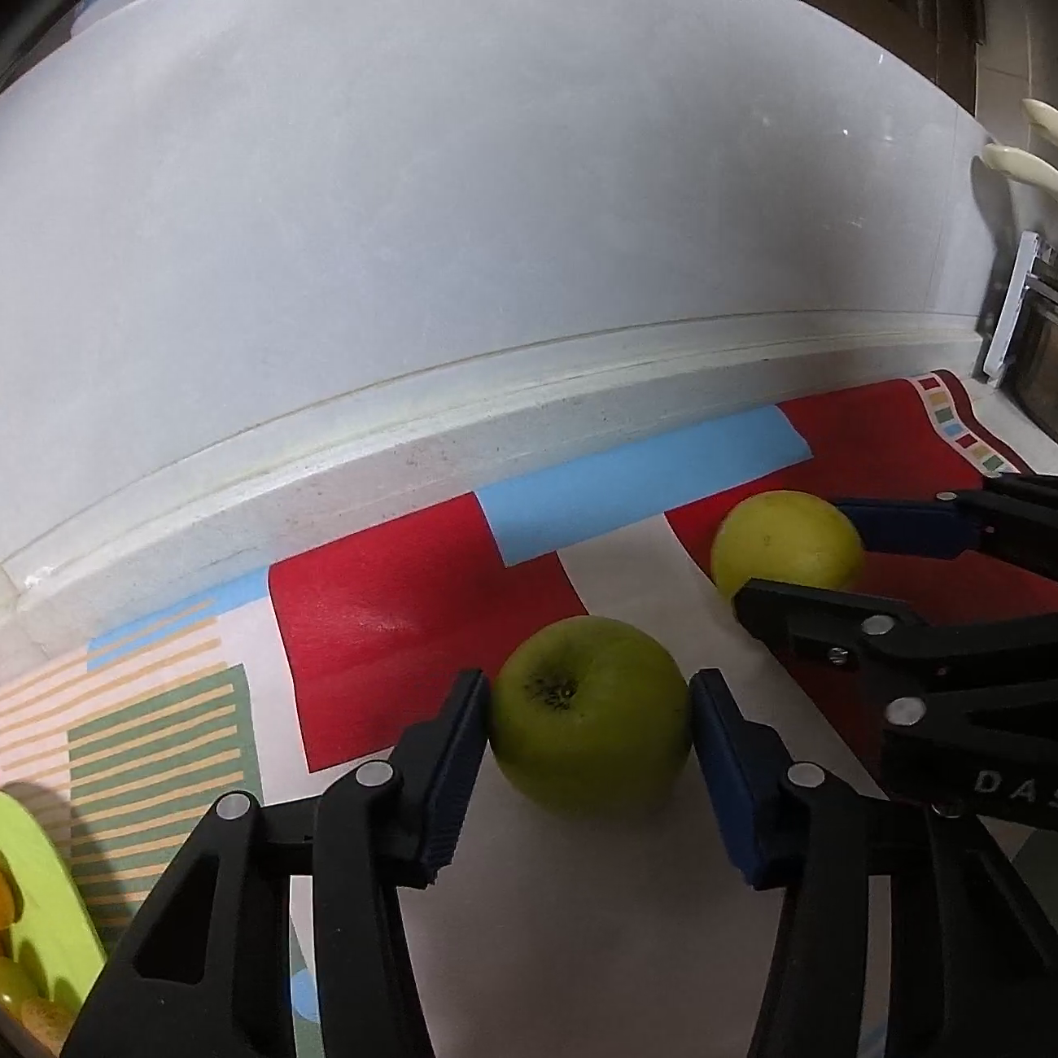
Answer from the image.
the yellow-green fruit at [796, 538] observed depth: 5 inches
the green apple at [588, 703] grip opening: 2 inches
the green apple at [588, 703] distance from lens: 4 inches
